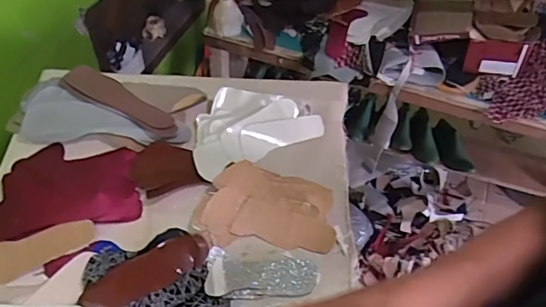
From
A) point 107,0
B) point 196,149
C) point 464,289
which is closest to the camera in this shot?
point 464,289

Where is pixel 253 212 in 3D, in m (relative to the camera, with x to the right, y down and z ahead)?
(-0.031, 0.097, 0.791)

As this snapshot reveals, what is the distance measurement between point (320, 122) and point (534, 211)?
0.583 m

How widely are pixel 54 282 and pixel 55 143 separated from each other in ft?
0.903

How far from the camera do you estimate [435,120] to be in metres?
1.601

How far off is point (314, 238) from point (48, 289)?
15.87 inches

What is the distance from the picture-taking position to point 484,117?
3.892 feet

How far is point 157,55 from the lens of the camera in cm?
172.7

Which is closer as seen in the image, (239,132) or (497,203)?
(239,132)

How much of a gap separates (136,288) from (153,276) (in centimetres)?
2.9

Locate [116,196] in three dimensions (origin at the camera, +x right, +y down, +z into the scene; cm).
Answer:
(-25.8, 7.1, 80.3)

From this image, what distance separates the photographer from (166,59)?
1633 mm

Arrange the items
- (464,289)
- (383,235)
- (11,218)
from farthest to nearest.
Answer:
(383,235), (11,218), (464,289)

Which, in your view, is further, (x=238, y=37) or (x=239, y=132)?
(x=238, y=37)

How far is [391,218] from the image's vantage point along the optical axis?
5.522 feet

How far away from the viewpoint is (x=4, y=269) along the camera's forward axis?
72.4cm

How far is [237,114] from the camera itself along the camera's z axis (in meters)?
0.920

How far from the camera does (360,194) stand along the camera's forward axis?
1755 millimetres

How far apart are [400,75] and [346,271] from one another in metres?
0.621

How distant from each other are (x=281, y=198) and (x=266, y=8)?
63.6 centimetres

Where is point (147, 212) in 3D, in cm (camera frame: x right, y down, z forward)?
(-20.8, 9.9, 80.9)

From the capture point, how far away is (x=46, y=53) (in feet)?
4.058
